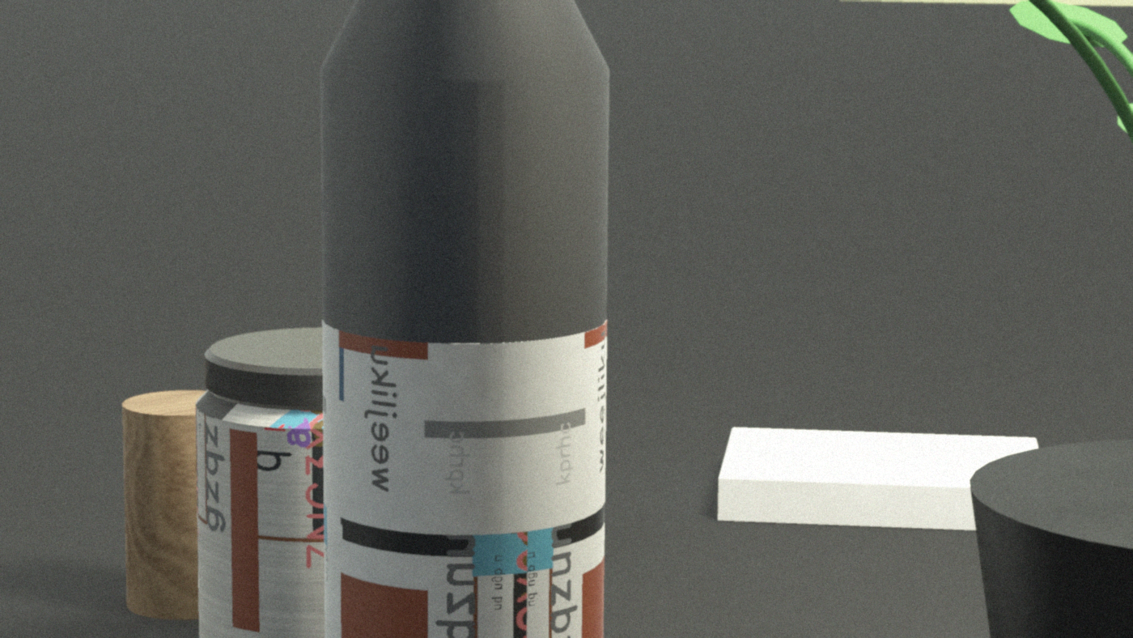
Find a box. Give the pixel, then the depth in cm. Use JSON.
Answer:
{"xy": [855, 478], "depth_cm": 116.7}

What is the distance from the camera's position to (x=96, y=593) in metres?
1.049

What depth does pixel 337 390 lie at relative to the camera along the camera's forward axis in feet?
2.571

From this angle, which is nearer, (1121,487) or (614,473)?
(1121,487)

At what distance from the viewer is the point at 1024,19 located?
803mm

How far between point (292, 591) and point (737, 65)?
113.73 inches

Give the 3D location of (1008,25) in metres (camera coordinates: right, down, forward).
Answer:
(0.798, -0.529, 4.665)

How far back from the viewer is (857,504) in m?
1.162

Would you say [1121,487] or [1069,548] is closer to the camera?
[1069,548]

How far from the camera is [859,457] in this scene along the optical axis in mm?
1206

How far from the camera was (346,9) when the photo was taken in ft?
16.341

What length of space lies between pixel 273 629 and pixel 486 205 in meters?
0.220

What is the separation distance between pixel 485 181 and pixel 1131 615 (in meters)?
0.222

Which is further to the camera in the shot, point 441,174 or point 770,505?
point 770,505

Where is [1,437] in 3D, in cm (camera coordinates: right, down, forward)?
(-29.0, 6.1, 132.7)

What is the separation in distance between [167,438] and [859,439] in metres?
0.382

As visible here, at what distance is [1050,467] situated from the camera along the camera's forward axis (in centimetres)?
74.8

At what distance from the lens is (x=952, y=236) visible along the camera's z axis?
206.2 cm
